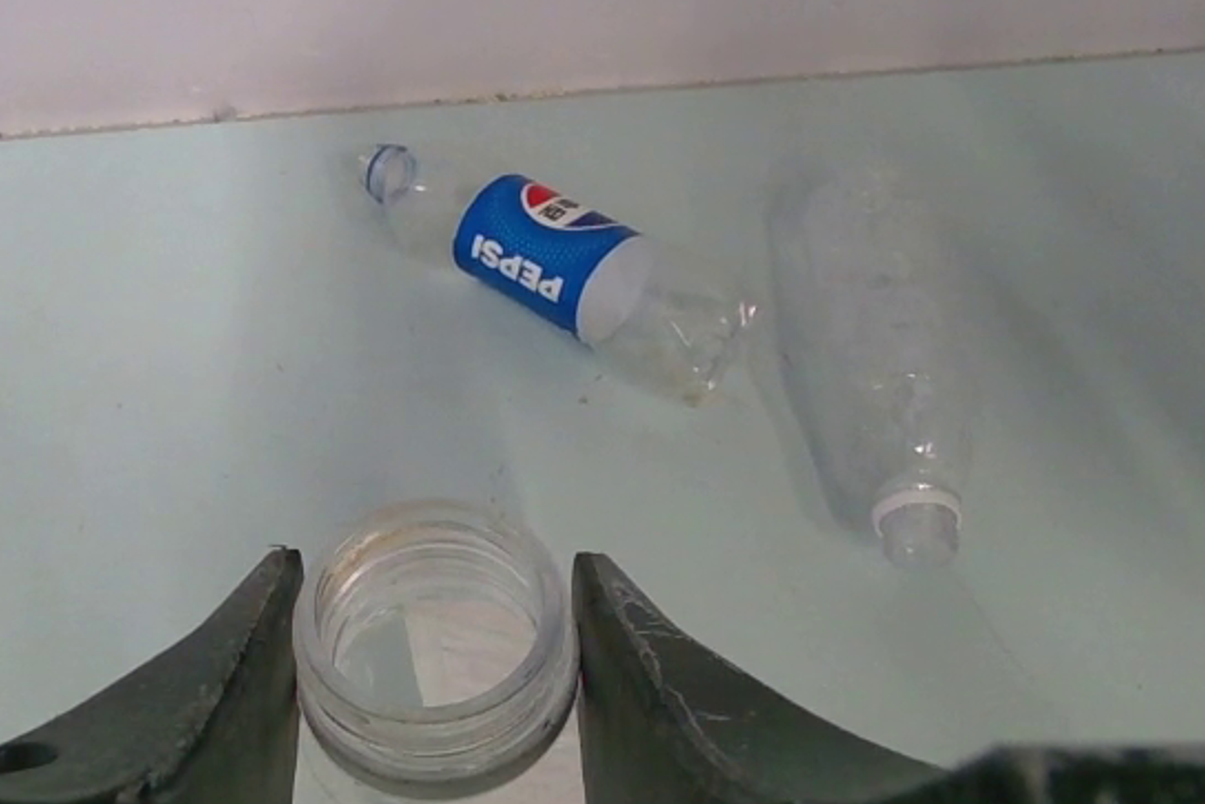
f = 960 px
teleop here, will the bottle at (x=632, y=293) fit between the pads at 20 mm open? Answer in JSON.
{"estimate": false}
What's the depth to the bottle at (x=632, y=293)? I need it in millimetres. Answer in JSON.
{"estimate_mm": 425}
